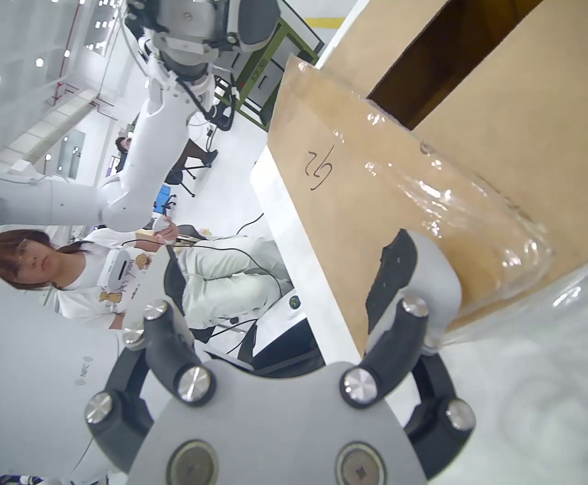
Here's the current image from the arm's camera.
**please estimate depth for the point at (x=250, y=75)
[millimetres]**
approximately 1555 mm

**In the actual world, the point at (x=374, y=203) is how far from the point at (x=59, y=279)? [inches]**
approximately 38.5 in

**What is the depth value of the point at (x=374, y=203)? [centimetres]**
approximately 15.6 cm

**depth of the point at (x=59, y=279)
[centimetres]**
approximately 68.5 cm

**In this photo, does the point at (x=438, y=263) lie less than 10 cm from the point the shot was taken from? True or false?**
true

